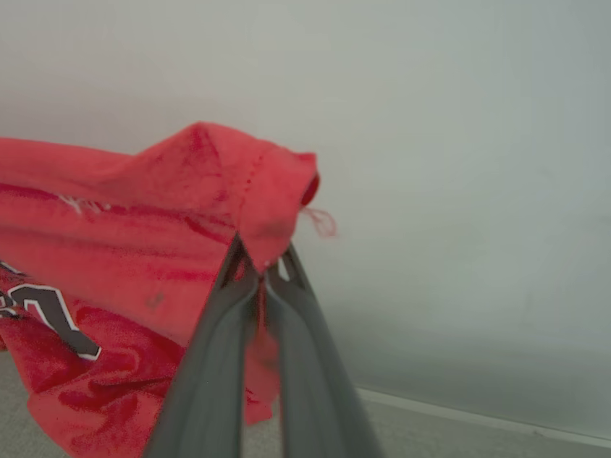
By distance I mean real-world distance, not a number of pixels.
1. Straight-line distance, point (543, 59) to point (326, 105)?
11.3 centimeters
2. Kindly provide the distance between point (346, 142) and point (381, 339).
23.4 centimeters
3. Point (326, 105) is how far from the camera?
21.5 centimeters
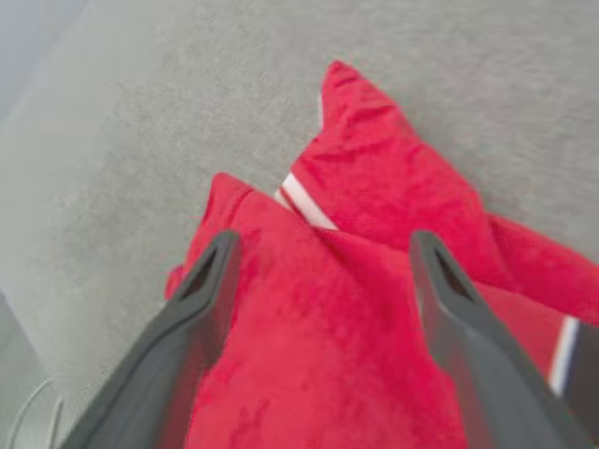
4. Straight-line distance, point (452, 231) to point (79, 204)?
26.9 centimeters
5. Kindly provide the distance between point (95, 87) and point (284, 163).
24.1 centimeters
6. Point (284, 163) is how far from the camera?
22.5 centimeters
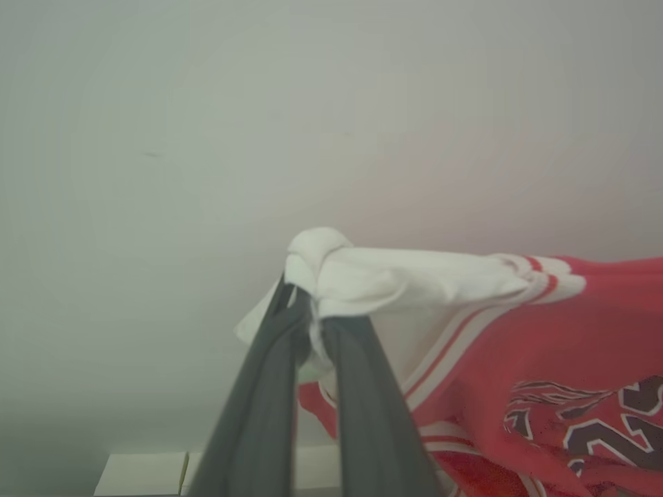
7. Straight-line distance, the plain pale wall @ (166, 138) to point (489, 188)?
21.8 centimeters
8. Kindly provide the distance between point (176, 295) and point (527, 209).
27.7 centimeters
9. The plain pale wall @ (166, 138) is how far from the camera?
21.4 centimeters
